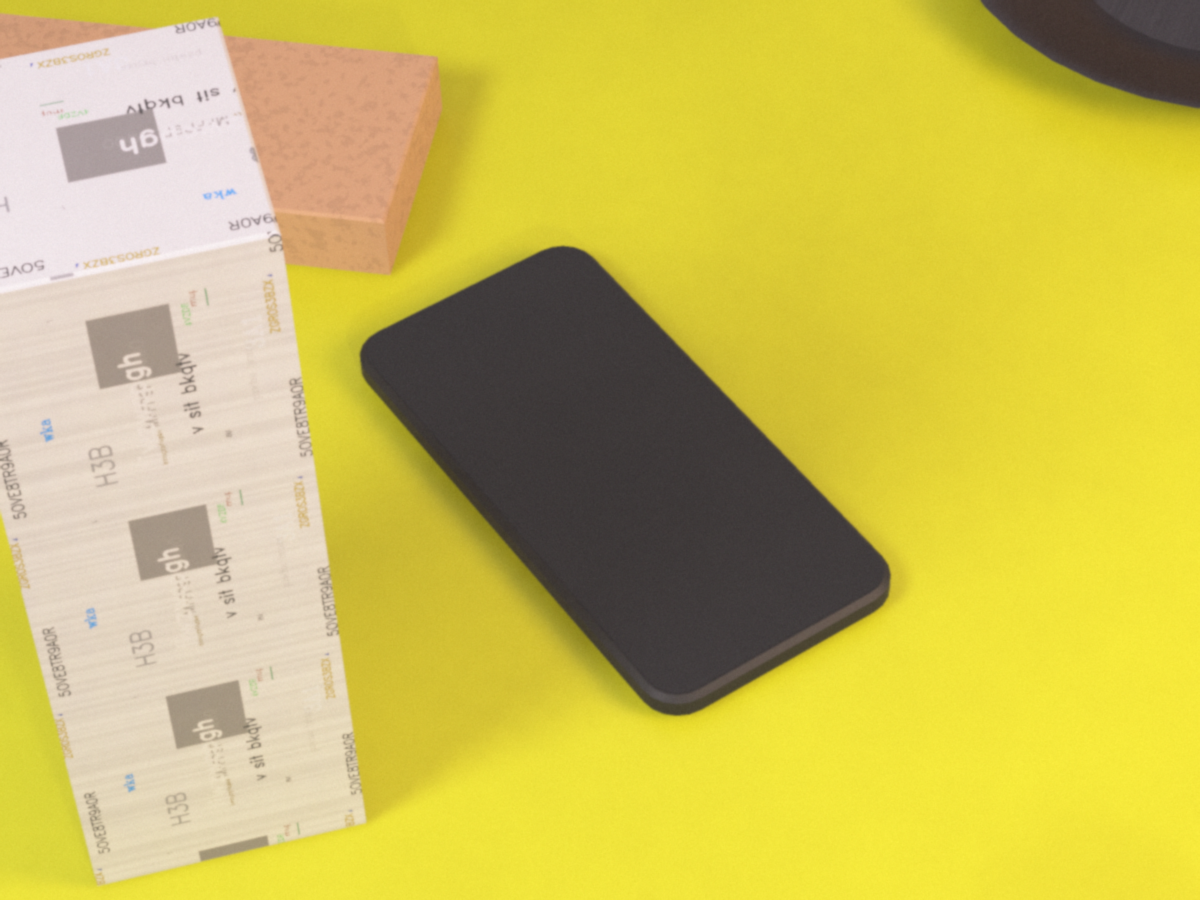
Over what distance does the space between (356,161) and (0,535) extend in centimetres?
14.9

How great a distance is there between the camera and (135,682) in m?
0.73

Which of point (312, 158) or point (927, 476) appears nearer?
point (927, 476)

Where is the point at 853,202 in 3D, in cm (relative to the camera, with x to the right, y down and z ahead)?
(7.2, -7.0, 92.9)

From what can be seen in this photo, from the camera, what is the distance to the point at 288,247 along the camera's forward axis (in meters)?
0.91

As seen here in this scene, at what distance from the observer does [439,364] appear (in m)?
0.88

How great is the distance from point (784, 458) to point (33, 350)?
264mm

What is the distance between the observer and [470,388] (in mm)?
875

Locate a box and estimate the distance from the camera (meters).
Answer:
(163, 459), 0.679 meters

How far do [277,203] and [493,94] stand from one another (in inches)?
3.57

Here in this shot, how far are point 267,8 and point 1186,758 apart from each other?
0.38m

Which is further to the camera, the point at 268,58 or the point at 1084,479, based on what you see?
the point at 268,58

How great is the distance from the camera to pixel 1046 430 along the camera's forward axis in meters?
0.87

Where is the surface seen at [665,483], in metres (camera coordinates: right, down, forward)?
(0.017, 0.009, 0.850)

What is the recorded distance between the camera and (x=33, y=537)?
2.251 ft

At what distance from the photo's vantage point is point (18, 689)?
2.697 ft

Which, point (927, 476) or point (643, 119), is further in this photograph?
point (643, 119)

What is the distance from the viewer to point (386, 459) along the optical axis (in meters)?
0.87
